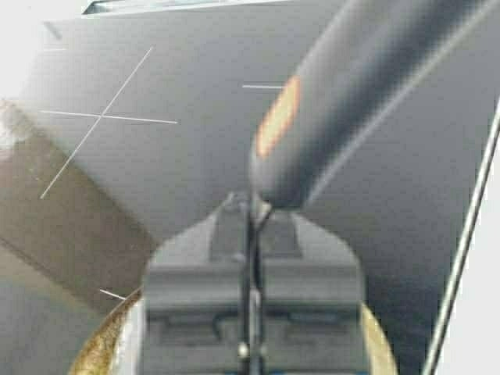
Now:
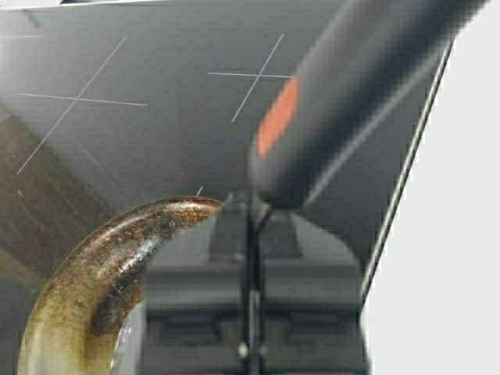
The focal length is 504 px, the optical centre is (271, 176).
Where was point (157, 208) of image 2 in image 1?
hidden
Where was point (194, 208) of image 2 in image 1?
hidden
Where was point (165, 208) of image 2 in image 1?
hidden
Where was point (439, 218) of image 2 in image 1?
out of view
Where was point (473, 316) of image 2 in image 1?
out of view
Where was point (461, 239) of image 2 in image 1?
out of view
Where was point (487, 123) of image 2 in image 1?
out of view
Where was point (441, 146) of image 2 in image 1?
out of view
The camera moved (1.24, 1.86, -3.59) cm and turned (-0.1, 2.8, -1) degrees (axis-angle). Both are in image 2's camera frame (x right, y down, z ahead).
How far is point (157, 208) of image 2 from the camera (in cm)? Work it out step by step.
In image 1: hidden, so can't triangulate
Depth ≈ 39.5 cm
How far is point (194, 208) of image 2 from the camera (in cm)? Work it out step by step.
In image 1: hidden, so can't triangulate
Depth ≈ 38.6 cm
